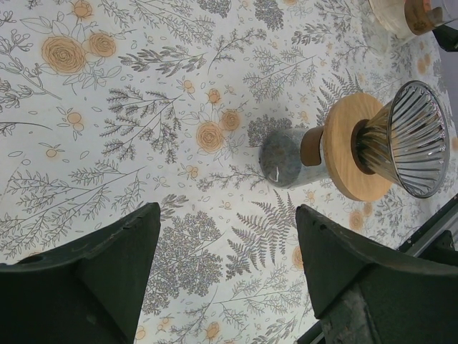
Horizontally, the round wooden stand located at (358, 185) is offset from the gripper to the right.
Measured from the camera, the round wooden stand is 29.3 cm away.
